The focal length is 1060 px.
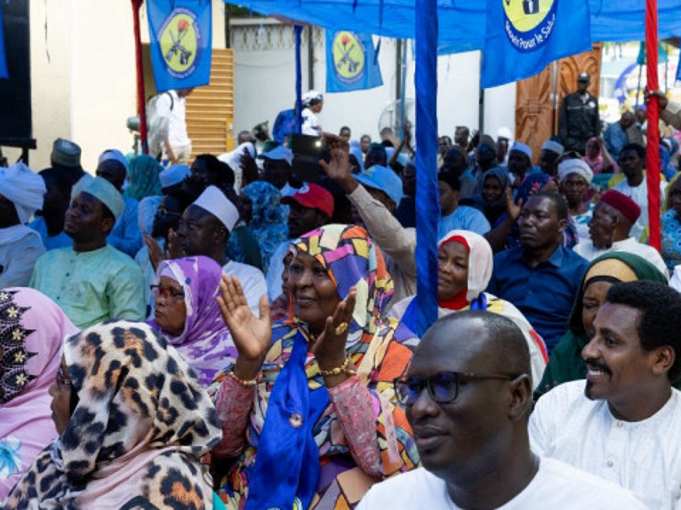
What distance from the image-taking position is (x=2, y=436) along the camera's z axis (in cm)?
363

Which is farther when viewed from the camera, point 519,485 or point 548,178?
point 548,178

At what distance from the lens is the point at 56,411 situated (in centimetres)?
285

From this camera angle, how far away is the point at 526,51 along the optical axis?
629 cm

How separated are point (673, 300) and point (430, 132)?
1.60 metres

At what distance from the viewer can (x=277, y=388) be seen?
11.6 ft

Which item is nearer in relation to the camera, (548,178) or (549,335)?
(549,335)

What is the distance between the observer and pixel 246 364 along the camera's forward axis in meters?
3.45

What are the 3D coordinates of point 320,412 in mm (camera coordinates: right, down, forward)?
(-66, 522, 3523)

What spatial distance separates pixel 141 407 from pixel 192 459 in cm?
24

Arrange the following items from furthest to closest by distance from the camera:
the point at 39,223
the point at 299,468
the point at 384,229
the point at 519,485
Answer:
the point at 39,223
the point at 384,229
the point at 299,468
the point at 519,485

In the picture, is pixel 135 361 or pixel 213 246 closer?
pixel 135 361

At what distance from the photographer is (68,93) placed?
16.0 m

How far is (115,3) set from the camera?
17.4m

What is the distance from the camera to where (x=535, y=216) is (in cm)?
583

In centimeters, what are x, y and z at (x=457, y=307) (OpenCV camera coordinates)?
(55, 25, 504)

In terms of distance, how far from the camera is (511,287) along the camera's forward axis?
5.90 m

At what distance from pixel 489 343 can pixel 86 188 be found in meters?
4.60

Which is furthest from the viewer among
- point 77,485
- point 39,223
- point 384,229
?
point 39,223

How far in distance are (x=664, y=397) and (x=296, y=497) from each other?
1218mm

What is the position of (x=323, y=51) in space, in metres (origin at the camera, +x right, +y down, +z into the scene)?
(-0.36, -4.25, 22.29)

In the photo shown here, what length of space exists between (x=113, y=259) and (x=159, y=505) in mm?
3405

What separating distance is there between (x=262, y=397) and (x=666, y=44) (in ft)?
59.2
